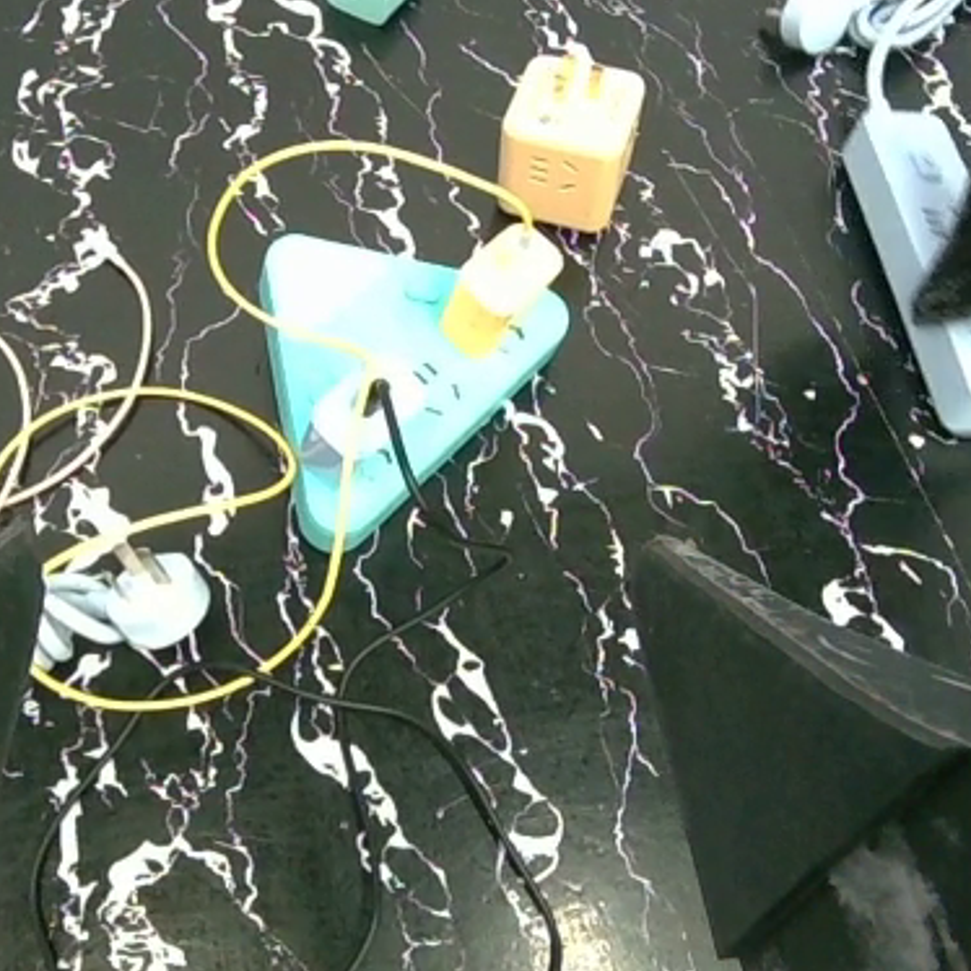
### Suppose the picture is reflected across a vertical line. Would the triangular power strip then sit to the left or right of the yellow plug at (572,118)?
right

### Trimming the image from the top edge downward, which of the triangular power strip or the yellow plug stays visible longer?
the triangular power strip

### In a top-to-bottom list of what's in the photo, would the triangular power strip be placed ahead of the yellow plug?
no

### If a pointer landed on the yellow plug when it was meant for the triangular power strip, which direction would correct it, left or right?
left

